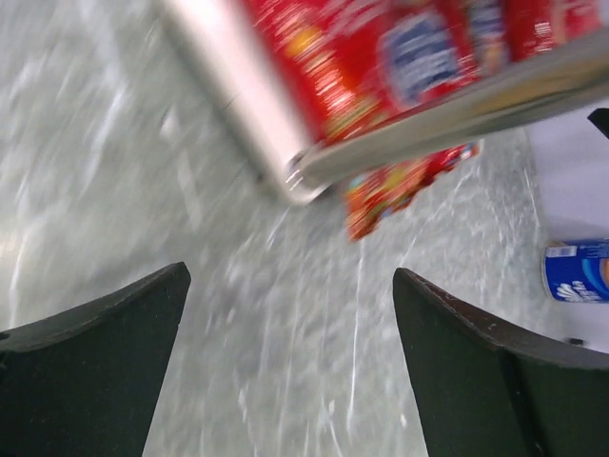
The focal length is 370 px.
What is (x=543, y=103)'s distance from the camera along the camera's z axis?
5.69 inches

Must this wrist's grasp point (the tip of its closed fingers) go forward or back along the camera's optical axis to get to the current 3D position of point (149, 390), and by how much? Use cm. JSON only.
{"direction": "back", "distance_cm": 3.3}

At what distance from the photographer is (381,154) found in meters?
0.21

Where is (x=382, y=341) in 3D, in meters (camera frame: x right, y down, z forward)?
(0.086, 0.120, 0.404)

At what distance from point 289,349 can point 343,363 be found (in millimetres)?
68

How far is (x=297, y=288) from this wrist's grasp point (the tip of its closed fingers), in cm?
20.3

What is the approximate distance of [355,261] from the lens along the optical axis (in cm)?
39.2

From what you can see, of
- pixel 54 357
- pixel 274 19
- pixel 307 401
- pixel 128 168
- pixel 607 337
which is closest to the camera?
pixel 54 357

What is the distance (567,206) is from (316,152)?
1.943 ft

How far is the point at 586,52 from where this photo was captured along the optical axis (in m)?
0.13

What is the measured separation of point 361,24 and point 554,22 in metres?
0.26

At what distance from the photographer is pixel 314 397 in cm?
35.1

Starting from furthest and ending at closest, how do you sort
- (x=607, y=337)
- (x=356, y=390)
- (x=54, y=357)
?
(x=607, y=337), (x=356, y=390), (x=54, y=357)

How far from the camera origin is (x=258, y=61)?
26.8 centimetres

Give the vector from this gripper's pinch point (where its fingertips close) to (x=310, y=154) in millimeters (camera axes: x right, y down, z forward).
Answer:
(11, -74, 124)

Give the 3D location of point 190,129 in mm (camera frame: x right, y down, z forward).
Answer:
(-92, -83, 304)

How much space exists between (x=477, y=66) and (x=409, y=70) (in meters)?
0.10

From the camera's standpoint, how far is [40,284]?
0.24 meters

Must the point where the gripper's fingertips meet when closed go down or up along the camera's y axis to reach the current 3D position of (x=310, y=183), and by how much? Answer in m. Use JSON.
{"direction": "up", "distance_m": 0.053}

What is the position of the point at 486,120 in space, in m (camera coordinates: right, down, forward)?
(0.080, -0.048, 0.161)

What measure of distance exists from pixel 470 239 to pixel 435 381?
0.45m

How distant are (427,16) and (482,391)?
316mm

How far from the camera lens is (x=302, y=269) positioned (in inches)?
13.94

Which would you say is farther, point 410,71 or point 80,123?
point 410,71

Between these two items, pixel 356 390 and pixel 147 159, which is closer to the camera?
pixel 147 159

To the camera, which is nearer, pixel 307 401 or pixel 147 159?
pixel 147 159

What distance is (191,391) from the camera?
28.9cm
